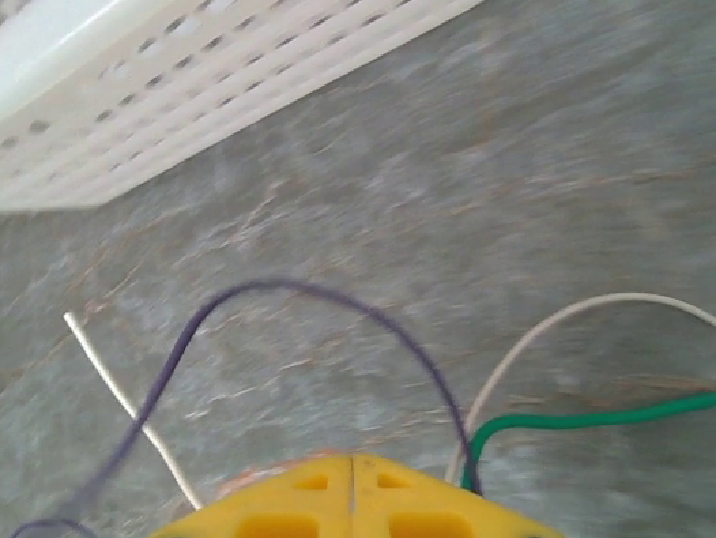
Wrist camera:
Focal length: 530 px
**Need depth of the spot at x=479, y=357 from the camera.**
About 0.154 m

**Need depth of the spot at x=434, y=173 from the camera.**
About 0.168 m

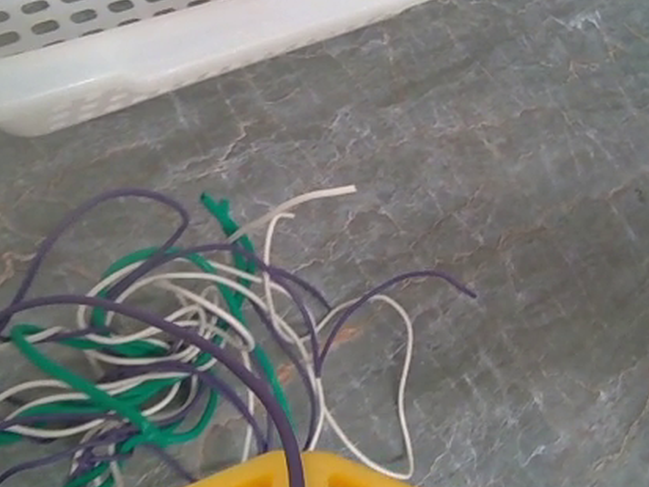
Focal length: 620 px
**Need depth of the spot at x=344, y=77 from the camera.**
About 0.285 m

**Need depth of the spot at x=619, y=366 from the camera.**
About 0.294 m

